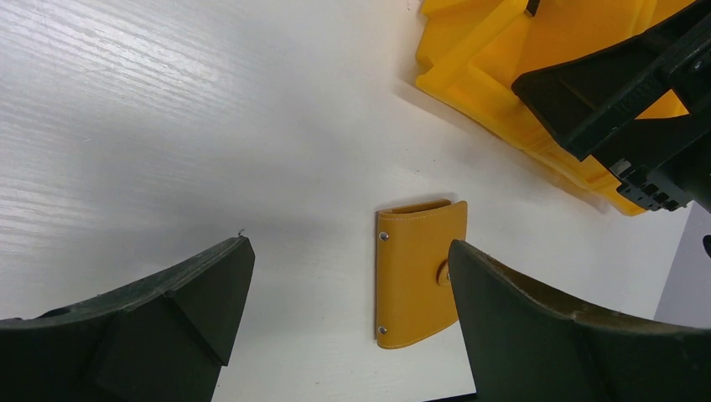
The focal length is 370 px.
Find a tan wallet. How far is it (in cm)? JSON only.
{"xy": [421, 226], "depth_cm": 25.3}
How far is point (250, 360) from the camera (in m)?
0.222
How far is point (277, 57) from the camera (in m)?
0.192
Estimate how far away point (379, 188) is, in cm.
24.8
